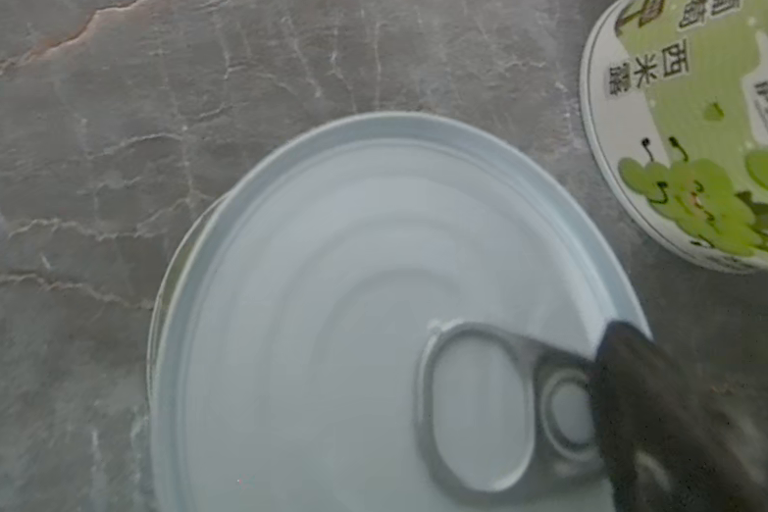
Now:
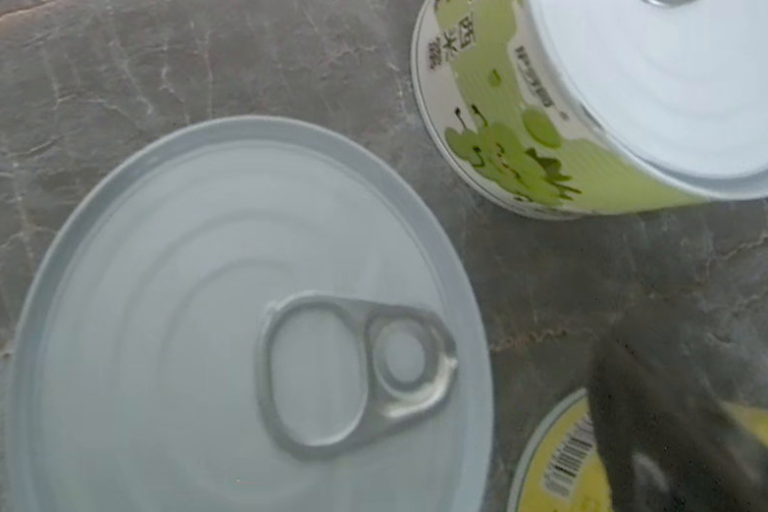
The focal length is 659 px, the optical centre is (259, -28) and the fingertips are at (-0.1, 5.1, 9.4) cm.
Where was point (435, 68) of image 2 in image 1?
[618, 93]
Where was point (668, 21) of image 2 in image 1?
out of view
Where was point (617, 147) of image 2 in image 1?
out of view
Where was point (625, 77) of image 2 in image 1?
out of view
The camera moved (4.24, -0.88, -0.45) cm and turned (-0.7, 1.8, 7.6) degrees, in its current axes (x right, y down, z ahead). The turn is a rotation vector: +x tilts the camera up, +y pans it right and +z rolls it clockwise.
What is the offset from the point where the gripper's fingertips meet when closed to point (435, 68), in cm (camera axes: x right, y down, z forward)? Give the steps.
Match in image 1: (618, 93)
Lens distortion: small
With the camera's turn undone = (618, 93) rotated by (0.7, -1.8, -7.6) degrees = (603, 37)
Parallax in x = 603 - 435 = 168 px
Pixels from centre = 603 - 259 = 344 px
Depth = (focal length * move right - pixels from centre * move ahead) / parallax = (659 * 4.24 - 344 * (-0.45)) / 168 = (2794.16 - (-154.8)) / 168 = 2948.96 / 168 = 17.6 cm
Right of the camera ~ 4.6 cm
Down from the camera ~ 2.4 cm
From the fingertips = (right, down, depth) - fingertips = (4.6, 2.4, 17.6) - (-0.1, 5.1, 9.4) = (4.7, -2.7, 8.2) cm
Between the fingers? no
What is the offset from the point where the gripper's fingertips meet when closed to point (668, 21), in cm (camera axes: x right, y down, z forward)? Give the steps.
Match in image 1: out of view, so can't triangulate
Depth ~ 14.0 cm
Right of the camera = (x - centre x) * depth / focal length = (668 - 259) * 14.0 / 659 = 8.7 cm
Down from the camera = (y - centre y) * depth / focal length = (21 - (-28)) * 14.0 / 659 = 1.0 cm
From the fingertips = (right, down, depth) - fingertips = (8.7, 1.0, 14.0) - (-0.1, 5.1, 9.4) = (8.8, -4.1, 4.6) cm
Between the fingers? no
